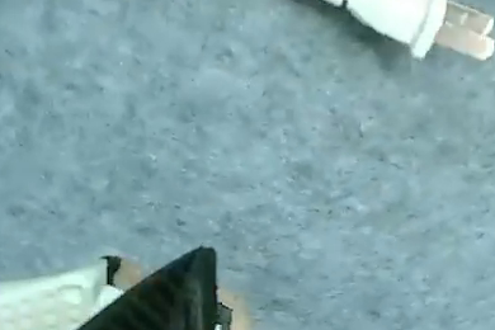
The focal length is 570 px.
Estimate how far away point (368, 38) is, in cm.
16.6
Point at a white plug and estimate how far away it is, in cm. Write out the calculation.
Position in the image: (408, 9)
Endpoints: (327, 3), (492, 26)
Size in the image = sqrt((492 - 327)**2 + (26 - 3)**2) = 167 px
Actual size ~ 4.5 cm
Distance = focal length * actual size / size in the image = 570 * 4.5 / 167 = 15.4 cm
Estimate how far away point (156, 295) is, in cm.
11.2
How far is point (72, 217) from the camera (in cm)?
21.3
